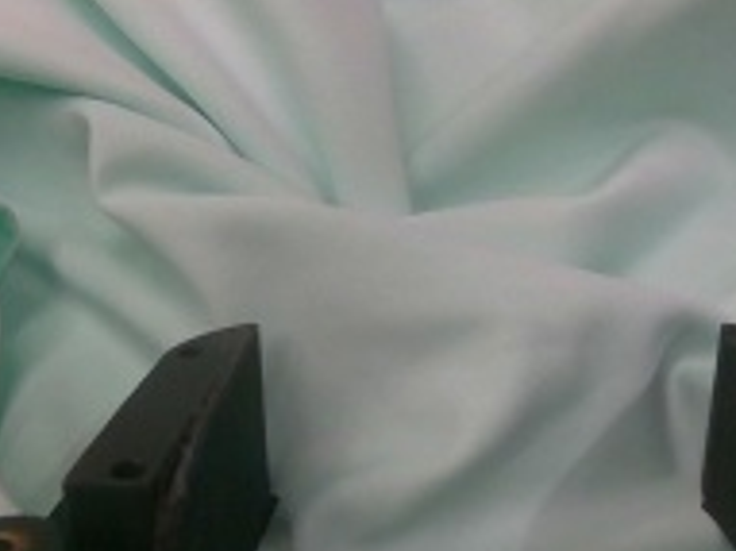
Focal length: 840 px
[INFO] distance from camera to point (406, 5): 17.2 cm.
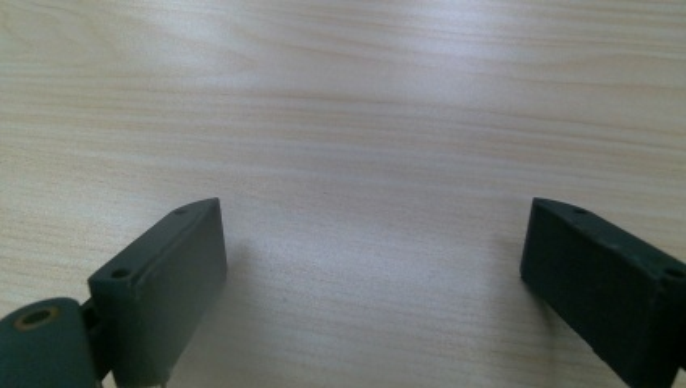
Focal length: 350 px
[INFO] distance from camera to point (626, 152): 11.9 cm.
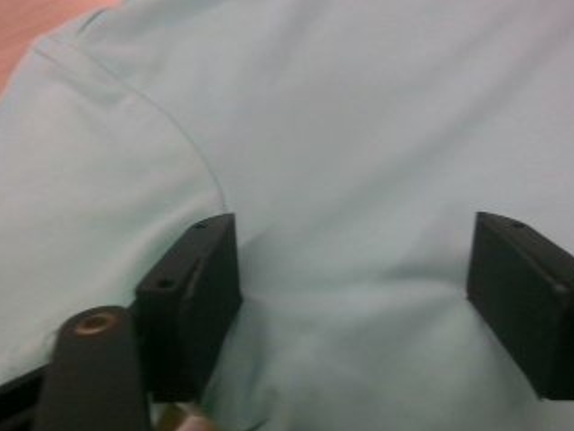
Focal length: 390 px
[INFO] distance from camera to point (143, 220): 12.3 cm.
